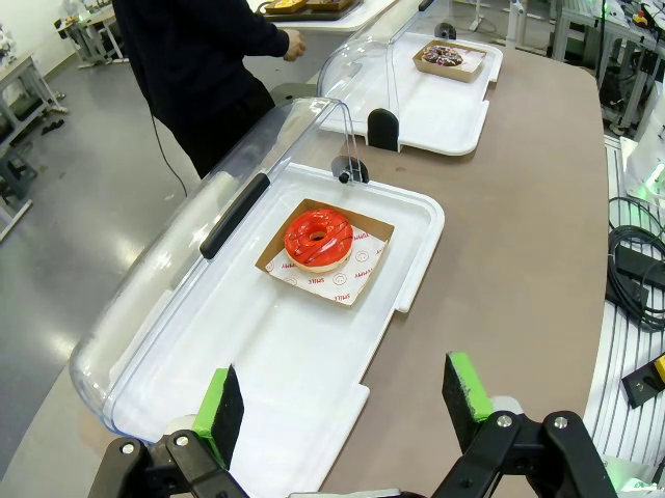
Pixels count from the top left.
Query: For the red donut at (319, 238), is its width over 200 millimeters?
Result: no
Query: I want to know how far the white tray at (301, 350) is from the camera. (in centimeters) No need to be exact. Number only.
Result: 44
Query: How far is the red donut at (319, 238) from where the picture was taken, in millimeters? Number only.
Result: 495
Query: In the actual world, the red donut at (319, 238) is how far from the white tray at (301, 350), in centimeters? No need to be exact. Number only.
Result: 15
